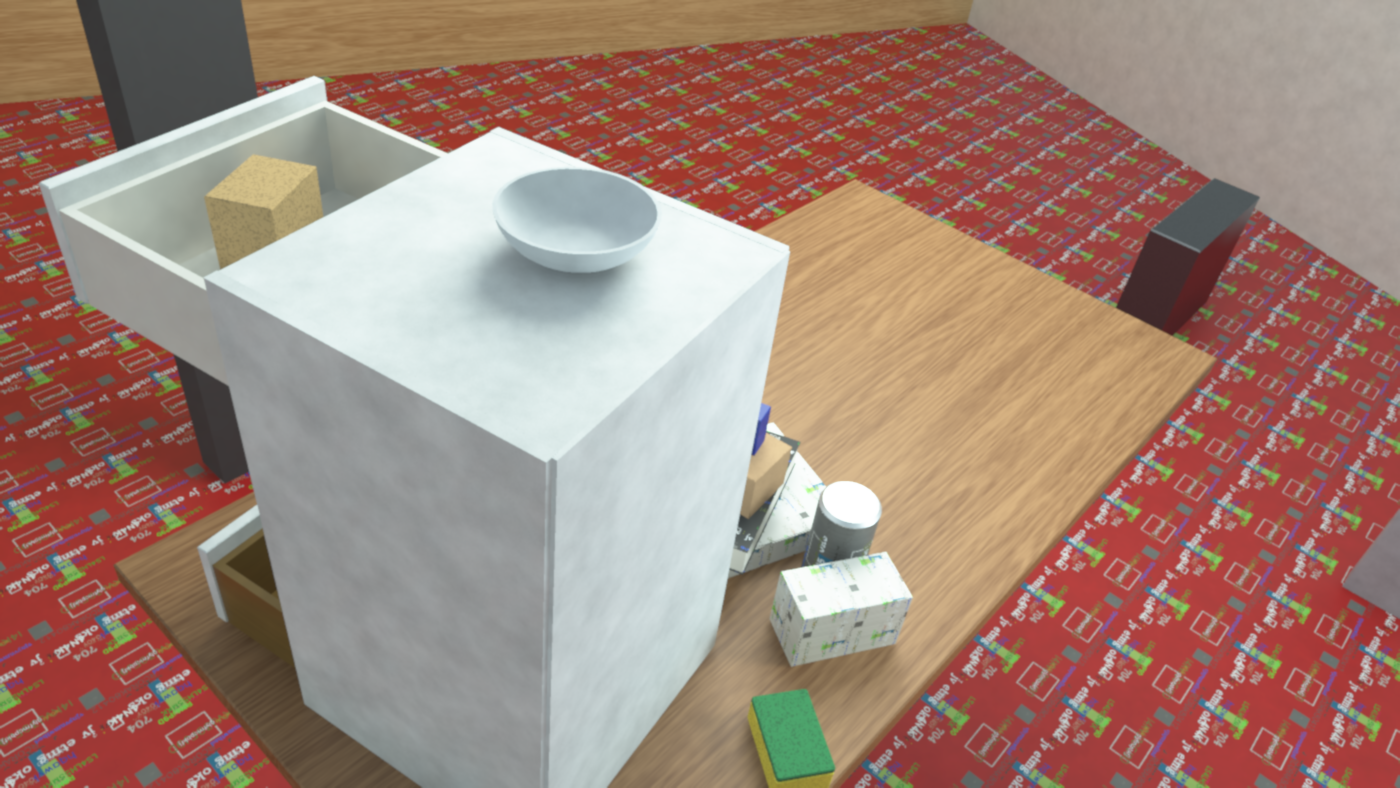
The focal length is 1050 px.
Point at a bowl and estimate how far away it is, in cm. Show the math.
Position in the image: (576, 218)
Opposite edges: (496, 220), (660, 220)
Span in the image = 660 - 496 = 164 px
Actual span ≈ 11.4 cm
Distance from the camera = focal length * actual span / span in the image = 1050 * 11.4 / 164 = 73.0 cm
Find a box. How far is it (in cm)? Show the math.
Position in the image: (261, 206)
Opposite edges: (210, 225), (316, 171)
Span in the image = sqrt((316 - 210)^2 + (225 - 171)^2) = 119 px
Actual span ≈ 9.2 cm
Distance from the camera = focal length * actual span / span in the image = 1050 * 9.2 / 119 = 81.2 cm
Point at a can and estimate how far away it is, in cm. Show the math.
Position in the image: (842, 524)
Opposite edges: (835, 561), (855, 483)
Span in the image = sqrt((855 - 835)^2 + (561 - 483)^2) = 81 px
Actual span ≈ 8.4 cm
Distance from the camera = focal length * actual span / span in the image = 1050 * 8.4 / 81 = 108.9 cm
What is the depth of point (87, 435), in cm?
242.7
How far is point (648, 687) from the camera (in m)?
0.929
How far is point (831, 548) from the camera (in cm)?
108.8
